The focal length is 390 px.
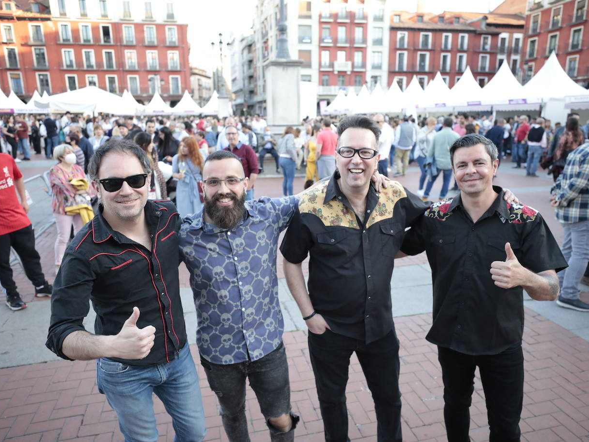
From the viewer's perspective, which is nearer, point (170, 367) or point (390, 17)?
point (170, 367)

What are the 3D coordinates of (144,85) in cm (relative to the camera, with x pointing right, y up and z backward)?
(-1857, 1687, -4866)

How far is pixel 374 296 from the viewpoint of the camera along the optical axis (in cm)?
225

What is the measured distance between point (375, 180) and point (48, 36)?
55.7 metres

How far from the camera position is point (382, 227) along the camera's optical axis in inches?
89.7

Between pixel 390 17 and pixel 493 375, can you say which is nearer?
pixel 493 375

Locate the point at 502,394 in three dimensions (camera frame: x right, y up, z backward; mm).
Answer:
(1142, -952, -2154)

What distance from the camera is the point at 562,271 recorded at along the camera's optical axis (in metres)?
4.86

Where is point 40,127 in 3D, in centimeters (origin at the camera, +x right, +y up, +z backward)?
(-1319, 485, -2035)

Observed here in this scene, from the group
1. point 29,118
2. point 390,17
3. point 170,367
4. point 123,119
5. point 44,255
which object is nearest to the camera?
point 170,367

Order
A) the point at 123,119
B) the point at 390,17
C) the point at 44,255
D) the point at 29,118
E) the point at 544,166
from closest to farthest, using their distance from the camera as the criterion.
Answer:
the point at 44,255
the point at 544,166
the point at 123,119
the point at 29,118
the point at 390,17

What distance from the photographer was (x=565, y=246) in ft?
15.3

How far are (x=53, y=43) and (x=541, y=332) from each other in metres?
55.7

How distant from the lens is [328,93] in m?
49.9

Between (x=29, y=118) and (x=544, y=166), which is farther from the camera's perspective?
(x=29, y=118)

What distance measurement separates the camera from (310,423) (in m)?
2.86

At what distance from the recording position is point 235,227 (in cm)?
211

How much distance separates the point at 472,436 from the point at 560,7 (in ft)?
156

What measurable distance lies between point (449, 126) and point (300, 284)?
26.4ft

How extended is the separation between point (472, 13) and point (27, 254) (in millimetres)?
66753

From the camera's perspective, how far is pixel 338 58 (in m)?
49.9

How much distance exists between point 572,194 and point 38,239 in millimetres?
8234

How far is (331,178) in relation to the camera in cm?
239
